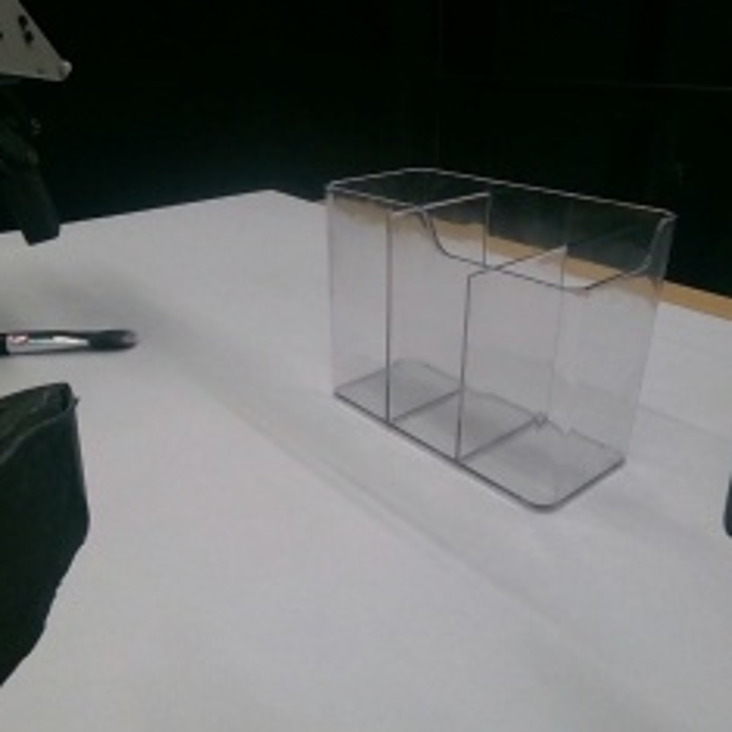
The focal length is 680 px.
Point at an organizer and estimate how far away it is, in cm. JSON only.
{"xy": [499, 328], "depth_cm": 23.3}
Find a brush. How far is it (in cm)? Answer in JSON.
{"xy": [4, 347], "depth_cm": 37.8}
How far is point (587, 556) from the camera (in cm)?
22.7
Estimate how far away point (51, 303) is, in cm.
45.8
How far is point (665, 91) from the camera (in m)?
1.12
